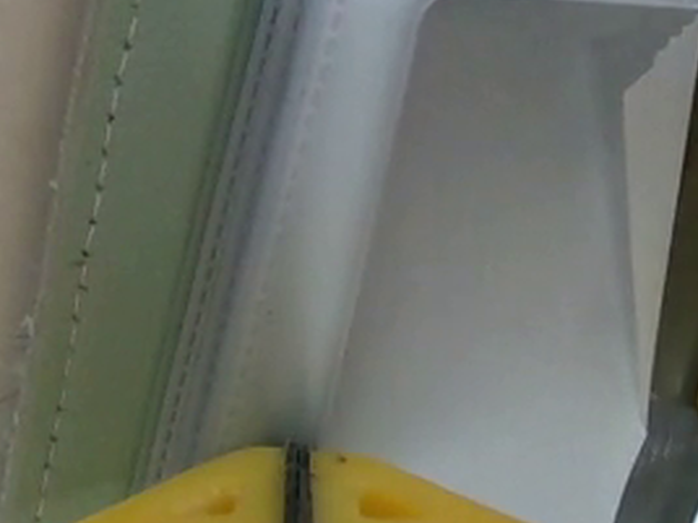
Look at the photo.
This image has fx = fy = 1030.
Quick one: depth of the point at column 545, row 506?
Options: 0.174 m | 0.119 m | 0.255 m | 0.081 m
0.119 m

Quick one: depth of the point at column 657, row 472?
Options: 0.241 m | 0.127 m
0.127 m

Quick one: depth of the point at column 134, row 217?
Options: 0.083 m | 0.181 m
0.083 m

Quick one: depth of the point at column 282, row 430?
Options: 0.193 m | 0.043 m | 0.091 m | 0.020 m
0.091 m

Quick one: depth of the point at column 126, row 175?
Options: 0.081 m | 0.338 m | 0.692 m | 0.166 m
0.081 m

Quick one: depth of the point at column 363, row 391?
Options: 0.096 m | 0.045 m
0.096 m

